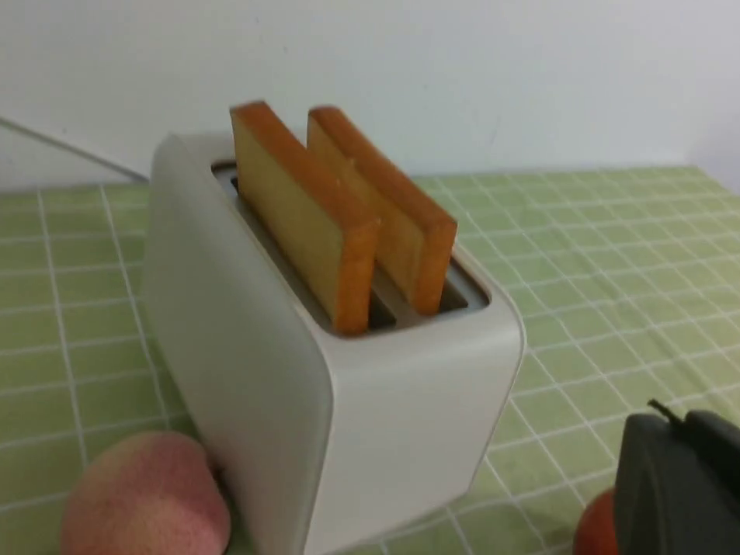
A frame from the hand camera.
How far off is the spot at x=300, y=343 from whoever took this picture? around 297 mm
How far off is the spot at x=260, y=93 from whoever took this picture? around 628 mm
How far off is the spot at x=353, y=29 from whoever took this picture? around 622 mm
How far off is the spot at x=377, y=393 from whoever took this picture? around 297 mm
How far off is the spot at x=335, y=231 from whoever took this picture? around 282 mm
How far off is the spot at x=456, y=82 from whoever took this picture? around 705 mm
